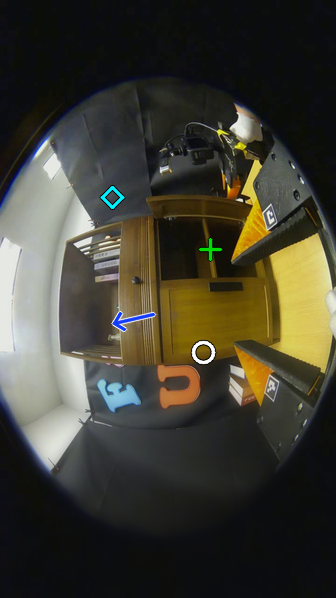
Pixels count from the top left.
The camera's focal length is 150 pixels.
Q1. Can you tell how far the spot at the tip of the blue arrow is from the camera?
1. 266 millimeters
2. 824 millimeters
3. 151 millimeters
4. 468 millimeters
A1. 2

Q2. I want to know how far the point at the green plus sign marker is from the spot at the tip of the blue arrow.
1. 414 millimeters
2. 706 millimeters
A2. 2

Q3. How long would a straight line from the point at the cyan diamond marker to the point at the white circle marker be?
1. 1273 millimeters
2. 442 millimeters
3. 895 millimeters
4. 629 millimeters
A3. 1

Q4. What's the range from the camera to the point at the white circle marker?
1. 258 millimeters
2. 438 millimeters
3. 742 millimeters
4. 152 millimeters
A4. 2

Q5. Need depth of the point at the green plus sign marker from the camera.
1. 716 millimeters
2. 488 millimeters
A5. 2

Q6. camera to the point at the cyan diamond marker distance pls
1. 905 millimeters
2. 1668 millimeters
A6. 1

